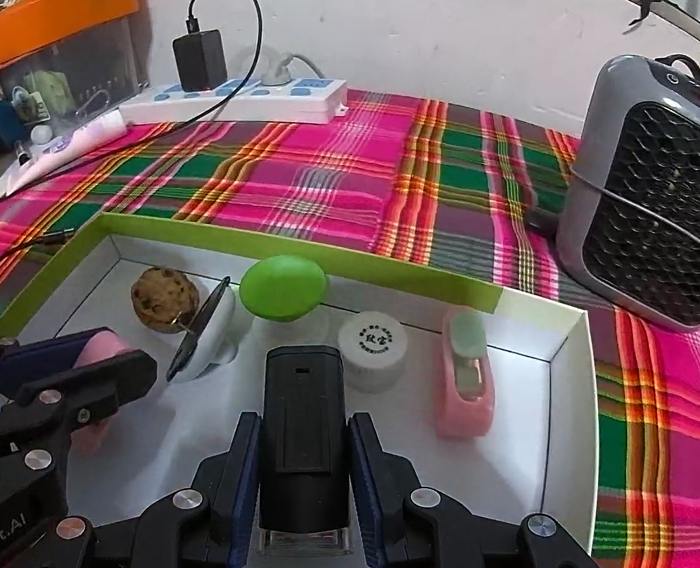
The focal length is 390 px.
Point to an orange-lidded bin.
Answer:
(50,16)

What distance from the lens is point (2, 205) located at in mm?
267

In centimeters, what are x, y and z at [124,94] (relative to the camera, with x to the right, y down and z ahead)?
(-32.8, -30.1, 47.0)

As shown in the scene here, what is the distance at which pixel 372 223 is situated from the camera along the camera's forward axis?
0.741ft

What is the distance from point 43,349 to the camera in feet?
0.342

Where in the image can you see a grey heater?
[674, 187]

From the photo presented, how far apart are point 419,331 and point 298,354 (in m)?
0.064

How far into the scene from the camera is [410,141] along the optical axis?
31.5 centimetres

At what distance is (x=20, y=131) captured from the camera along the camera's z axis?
15.56 inches

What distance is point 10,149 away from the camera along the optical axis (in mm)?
386

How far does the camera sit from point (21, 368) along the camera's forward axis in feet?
0.314

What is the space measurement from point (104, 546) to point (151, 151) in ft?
1.129

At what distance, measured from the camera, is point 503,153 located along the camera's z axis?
1.027ft

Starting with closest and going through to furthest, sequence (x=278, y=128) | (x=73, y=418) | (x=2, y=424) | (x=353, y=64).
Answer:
(x=2, y=424) → (x=73, y=418) → (x=278, y=128) → (x=353, y=64)

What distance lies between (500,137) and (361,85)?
0.211 meters

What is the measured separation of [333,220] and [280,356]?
0.121 m

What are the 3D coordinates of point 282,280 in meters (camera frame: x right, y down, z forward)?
(-0.026, -0.002, 0.146)

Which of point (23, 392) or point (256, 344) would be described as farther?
point (256, 344)

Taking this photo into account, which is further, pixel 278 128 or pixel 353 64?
pixel 353 64
